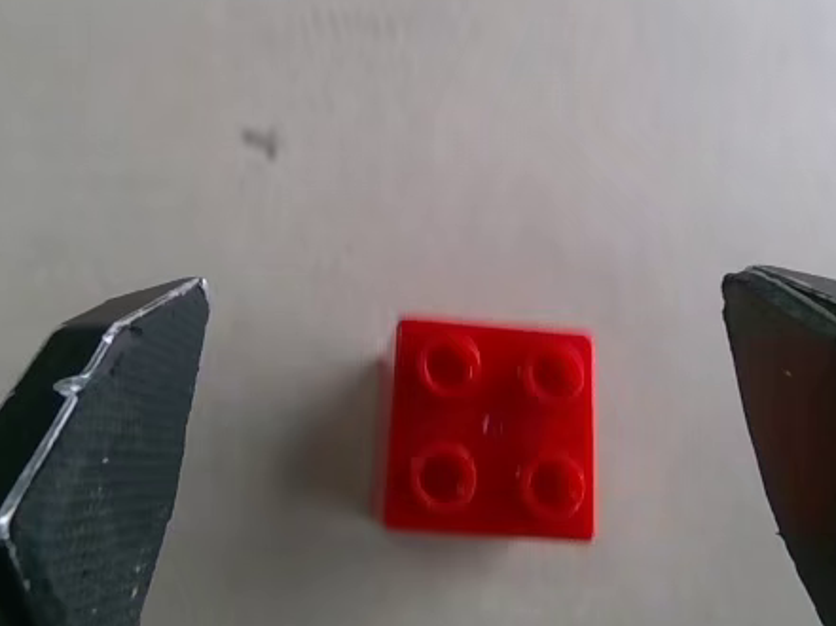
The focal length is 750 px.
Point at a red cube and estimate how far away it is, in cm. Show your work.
Location: (490, 427)
Edge pixels: (485, 533), (500, 325)
Apparent span = √((500 − 485)² + (533 − 325)²) = 209 px
Physical span ≈ 3.0 cm
Distance from the camera = focal length × physical span / apparent span = 750 × 3.0 / 209 = 10.8 cm
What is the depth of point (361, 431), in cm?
13.7
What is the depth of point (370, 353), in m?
0.145
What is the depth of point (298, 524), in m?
0.125
